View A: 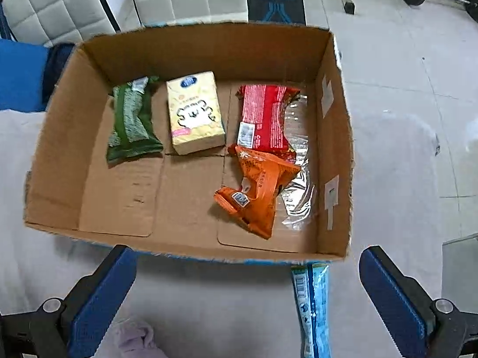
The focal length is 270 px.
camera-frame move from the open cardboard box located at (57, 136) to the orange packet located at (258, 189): 246 mm to the right, 61 mm down and 3 mm forward
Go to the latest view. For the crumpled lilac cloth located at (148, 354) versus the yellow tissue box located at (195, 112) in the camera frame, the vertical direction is down.
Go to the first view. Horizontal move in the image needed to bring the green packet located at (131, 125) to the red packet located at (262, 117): right.
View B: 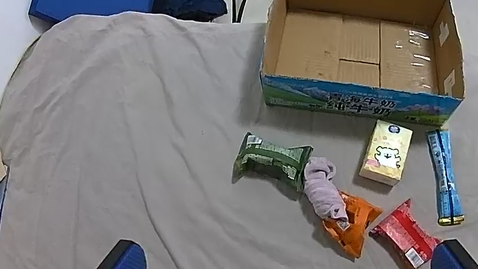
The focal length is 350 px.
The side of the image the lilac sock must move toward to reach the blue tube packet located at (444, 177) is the right.
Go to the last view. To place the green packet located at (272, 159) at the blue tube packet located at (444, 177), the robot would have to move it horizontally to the right in the image.
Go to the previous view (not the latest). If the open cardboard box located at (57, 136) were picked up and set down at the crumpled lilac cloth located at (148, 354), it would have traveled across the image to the right.
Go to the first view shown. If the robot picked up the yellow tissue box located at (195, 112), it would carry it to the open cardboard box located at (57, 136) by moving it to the left in the frame.
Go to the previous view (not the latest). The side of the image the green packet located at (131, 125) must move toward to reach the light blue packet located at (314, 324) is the right.
